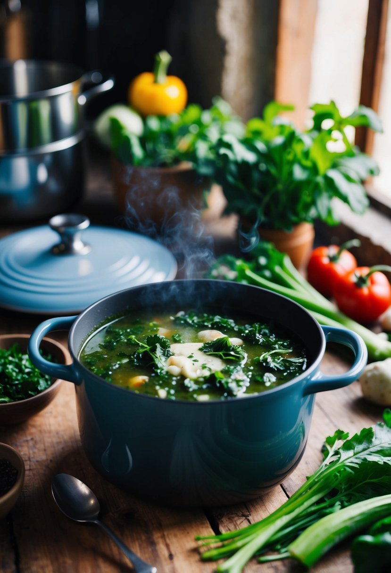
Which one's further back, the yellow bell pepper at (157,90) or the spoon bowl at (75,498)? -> The yellow bell pepper is farther.
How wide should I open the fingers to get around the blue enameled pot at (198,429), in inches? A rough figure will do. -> About 10 inches across.
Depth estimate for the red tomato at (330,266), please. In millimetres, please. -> Its depth is about 1205 millimetres.
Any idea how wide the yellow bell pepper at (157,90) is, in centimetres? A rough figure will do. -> Maybe 8 centimetres.
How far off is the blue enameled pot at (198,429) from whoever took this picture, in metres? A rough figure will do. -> The camera is 0.80 metres from the blue enameled pot at (198,429).
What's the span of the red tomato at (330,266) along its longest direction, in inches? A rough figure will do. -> Roughly 3 inches.
